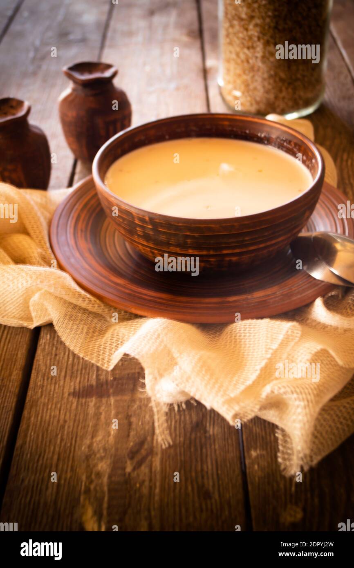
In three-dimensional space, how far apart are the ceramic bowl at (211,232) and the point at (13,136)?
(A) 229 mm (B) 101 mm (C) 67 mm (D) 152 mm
(A)
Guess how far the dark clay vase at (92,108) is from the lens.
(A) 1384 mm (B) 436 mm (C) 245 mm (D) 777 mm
(D)
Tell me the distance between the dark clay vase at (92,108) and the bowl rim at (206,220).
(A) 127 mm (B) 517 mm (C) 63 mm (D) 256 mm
(D)
